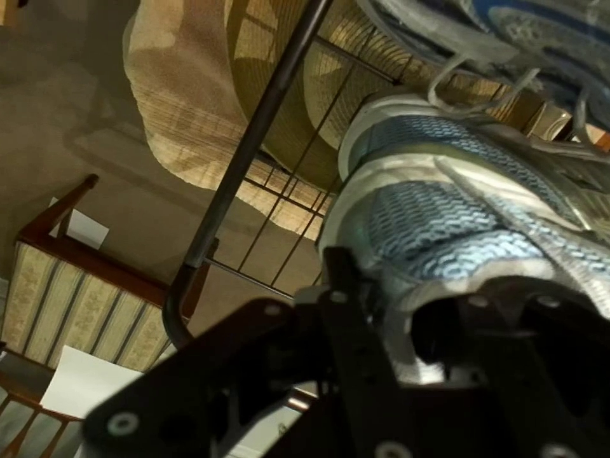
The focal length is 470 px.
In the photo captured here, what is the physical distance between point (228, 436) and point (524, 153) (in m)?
0.23

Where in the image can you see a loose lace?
(535, 236)

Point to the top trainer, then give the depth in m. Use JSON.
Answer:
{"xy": [429, 220], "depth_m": 0.148}

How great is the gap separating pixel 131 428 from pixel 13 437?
4.813 ft

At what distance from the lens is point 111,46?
129.7cm

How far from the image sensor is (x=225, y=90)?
0.61 metres

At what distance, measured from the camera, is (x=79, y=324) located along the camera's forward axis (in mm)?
1241

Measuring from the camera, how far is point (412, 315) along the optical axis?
0.13 m

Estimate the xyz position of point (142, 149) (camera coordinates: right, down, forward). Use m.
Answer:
(-0.514, -0.250, 1.444)

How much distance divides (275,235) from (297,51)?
4.258 ft

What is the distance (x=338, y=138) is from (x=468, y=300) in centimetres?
28.6

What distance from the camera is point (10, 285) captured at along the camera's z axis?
1.19 m

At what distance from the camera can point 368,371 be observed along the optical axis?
0.301 ft

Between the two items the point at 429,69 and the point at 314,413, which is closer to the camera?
the point at 314,413

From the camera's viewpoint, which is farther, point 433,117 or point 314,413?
point 433,117

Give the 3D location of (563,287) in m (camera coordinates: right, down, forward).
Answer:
(0.070, 0.016, 0.132)

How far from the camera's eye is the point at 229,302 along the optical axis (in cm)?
172.6

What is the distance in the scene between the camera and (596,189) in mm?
270

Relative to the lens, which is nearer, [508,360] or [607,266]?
[508,360]
